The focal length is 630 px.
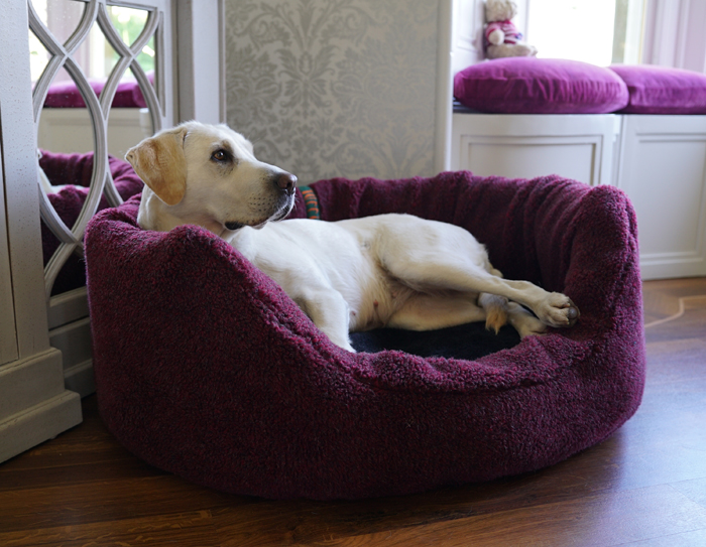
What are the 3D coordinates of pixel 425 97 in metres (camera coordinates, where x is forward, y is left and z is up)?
(2.83, -0.32, 0.79)

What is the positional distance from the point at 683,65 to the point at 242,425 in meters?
4.17

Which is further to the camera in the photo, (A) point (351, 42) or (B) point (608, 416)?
(A) point (351, 42)

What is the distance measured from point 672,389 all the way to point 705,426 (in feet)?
0.88

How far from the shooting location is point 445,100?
2820 millimetres

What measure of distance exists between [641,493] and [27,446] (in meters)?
1.61

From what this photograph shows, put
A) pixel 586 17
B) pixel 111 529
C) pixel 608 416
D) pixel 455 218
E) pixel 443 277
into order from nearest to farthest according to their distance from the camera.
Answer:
pixel 111 529 < pixel 608 416 < pixel 443 277 < pixel 455 218 < pixel 586 17

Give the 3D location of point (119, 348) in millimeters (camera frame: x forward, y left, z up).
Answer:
(1579, 585, -187)

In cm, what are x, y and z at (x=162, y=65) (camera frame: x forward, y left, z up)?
(232, 70, 76)

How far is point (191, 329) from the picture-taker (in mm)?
1447

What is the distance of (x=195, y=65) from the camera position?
237 cm

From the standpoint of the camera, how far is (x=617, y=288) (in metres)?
1.75

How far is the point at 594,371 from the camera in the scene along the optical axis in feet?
5.41

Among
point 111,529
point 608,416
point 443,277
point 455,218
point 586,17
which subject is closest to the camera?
point 111,529

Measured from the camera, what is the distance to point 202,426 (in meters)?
1.48

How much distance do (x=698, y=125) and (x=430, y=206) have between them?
6.03 feet

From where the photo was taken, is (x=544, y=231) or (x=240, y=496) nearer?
(x=240, y=496)

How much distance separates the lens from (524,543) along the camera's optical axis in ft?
4.42

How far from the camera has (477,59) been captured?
3.88 m

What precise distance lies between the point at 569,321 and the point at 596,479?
16.5 inches

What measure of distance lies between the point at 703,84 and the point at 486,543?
10.1 feet

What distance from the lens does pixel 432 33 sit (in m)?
2.77
